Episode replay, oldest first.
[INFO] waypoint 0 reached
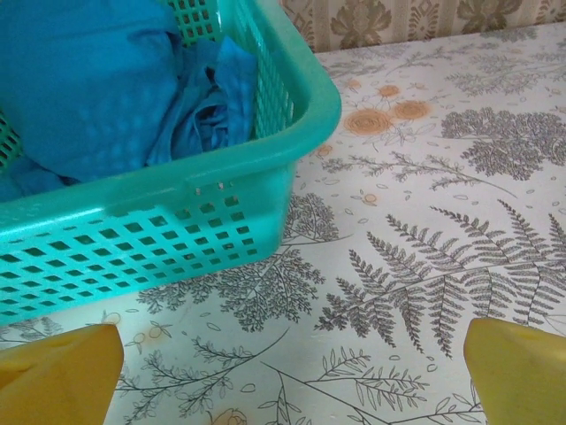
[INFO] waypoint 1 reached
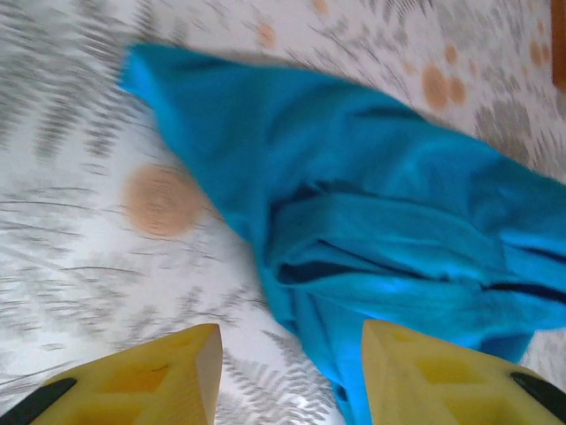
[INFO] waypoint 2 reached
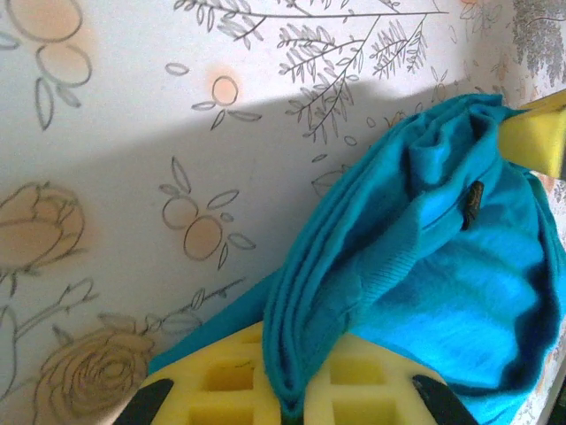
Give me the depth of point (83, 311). 0.079 m
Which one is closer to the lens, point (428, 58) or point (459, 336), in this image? Point (459, 336)
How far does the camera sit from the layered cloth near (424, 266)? 0.122 m
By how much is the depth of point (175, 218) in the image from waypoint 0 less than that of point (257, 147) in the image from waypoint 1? 0.029 m
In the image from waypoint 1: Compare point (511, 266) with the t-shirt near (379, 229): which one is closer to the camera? The t-shirt near (379, 229)
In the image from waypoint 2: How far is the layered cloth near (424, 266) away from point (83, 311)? 0.106 m
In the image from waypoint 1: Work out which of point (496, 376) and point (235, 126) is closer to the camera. Point (496, 376)
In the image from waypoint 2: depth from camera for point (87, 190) 0.078 m
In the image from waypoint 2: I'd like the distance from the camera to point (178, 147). 0.091 m
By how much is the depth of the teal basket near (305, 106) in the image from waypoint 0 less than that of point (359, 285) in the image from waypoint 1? 0.064 m
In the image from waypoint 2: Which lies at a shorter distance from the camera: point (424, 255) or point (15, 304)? Point (15, 304)
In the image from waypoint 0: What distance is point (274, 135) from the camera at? 0.118 m
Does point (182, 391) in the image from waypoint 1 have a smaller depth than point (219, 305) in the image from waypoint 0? Yes
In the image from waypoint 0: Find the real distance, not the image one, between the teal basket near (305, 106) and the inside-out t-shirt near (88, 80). 0.203 m
